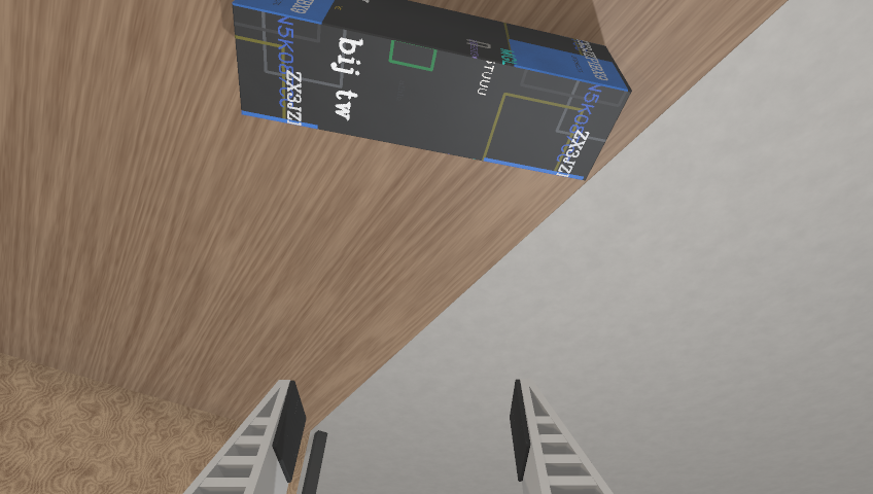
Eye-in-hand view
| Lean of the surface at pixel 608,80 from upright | 1° |
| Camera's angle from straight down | 44° |
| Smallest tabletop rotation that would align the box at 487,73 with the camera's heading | 80° |
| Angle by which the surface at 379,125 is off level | 0° |
